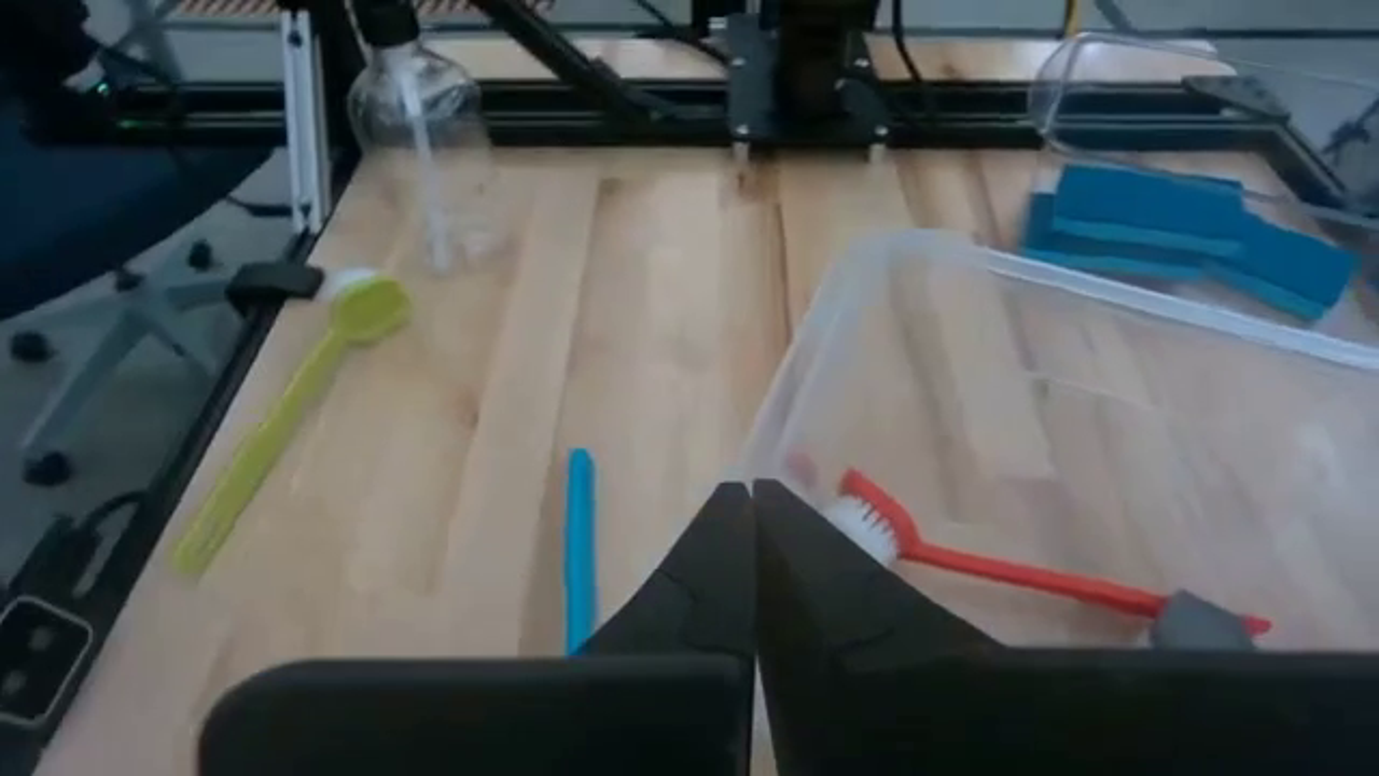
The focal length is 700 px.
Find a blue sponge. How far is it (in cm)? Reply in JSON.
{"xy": [1123, 205], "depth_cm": 45.3}
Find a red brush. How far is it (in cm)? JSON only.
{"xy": [869, 516], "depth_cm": 31.5}
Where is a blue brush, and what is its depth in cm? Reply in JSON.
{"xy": [1084, 255], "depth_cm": 45.8}
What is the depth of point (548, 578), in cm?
33.9
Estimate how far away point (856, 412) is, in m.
0.398
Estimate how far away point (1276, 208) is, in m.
0.506
